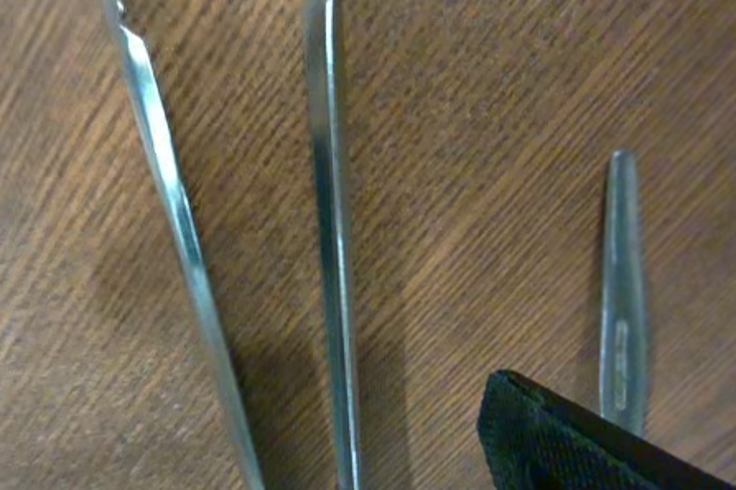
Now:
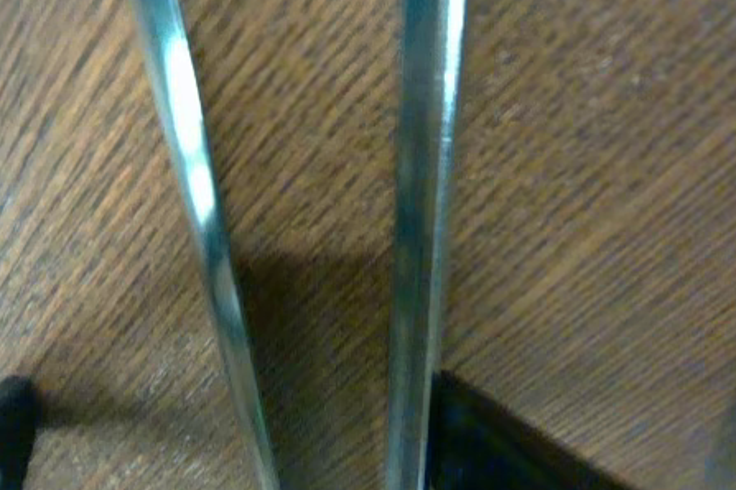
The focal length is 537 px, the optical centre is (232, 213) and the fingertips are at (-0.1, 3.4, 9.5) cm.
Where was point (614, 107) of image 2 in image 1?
[457, 135]
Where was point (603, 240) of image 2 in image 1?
[467, 229]
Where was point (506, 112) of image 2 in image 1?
[385, 142]
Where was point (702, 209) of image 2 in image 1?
[530, 202]
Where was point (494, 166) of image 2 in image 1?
[382, 180]
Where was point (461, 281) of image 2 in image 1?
[371, 265]
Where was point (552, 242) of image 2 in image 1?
[431, 232]
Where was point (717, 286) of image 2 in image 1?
[551, 258]
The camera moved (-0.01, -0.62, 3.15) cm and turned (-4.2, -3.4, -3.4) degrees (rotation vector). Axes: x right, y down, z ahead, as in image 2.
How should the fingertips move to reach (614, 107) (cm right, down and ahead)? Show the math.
In image 1: (457, 135)
Lens distortion: small
With the camera's turn undone = (457, 135) rotated by (4.2, 3.4, 3.4) degrees = (504, 107)
Disparity in x = 504 - 614 = -110 px
Pixels from centre = 504 - 232 = 272 px
Depth = (focal length × move right - pixels from centre × move ahead) / disparity = (537 × (-0.01) - 272 × 3.15) / (-110) = (-5.37 - 856.8) / (-110) = -862.17 / (-110) = 7.8 cm
Right of the camera = (x - centre x) × depth / focal length = (614 - 232) × 7.8 / 537 = 5.5 cm
Down from the camera = (y - centre y) × depth / focal length = (107 - 213) × 7.8 / 537 = -1.5 cm
From the fingertips = (right, down, depth) - fingertips = (5.5, -1.5, 7.8) - (-0.1, 3.4, 9.5) = (5.6, -4.9, -1.7) cm
Is that point where the fingertips would close? no
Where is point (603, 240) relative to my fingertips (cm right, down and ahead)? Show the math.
In image 1: (467, 229)
Lens distortion: small
With the camera's turn undone = (467, 229) rotated by (4.2, 3.4, 3.4) degrees = (506, 205)
Disparity in x = 506 - 603 = -97 px
Pixels from centre = 506 - 232 = 274 px
Depth = (focal length × move right - pixels from centre × move ahead) / disparity = (537 × (-0.01) - 274 × 3.15) / (-97) = (-5.37 - 863.1) / (-97) = -868.47 / (-97) = 9.0 cm
Right of the camera = (x - centre x) × depth / focal length = (603 - 232) × 9.0 / 537 = 6.2 cm
Down from the camera = (y - centre y) × depth / focal length = (240 - 213) × 9.0 / 537 = 0.5 cm
From the fingertips = (right, down, depth) - fingertips = (6.2, 0.5, 9.0) - (-0.1, 3.4, 9.5) = (6.3, -2.9, -0.5) cm
Is that point where the fingertips would close? no
